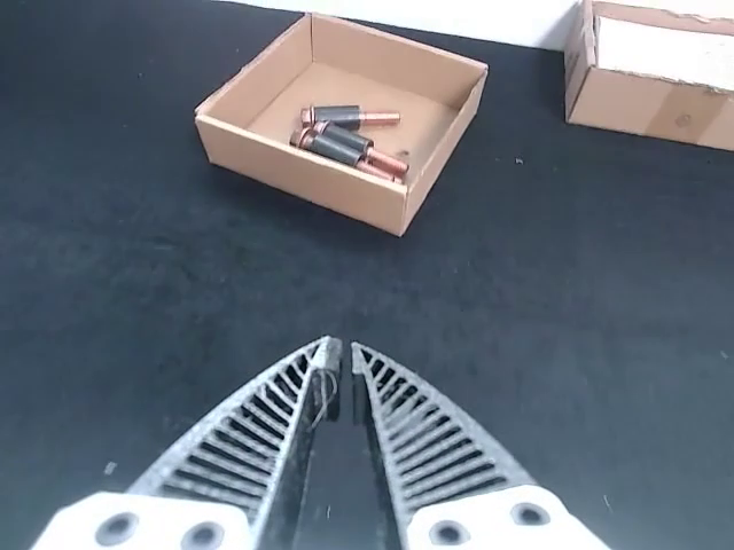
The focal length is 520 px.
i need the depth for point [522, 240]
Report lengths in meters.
0.347 meters
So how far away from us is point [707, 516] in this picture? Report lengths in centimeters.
24.8 centimeters
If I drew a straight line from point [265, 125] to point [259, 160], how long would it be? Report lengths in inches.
2.6 inches
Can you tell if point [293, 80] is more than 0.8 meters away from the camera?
Nope
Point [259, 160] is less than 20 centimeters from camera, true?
Nope
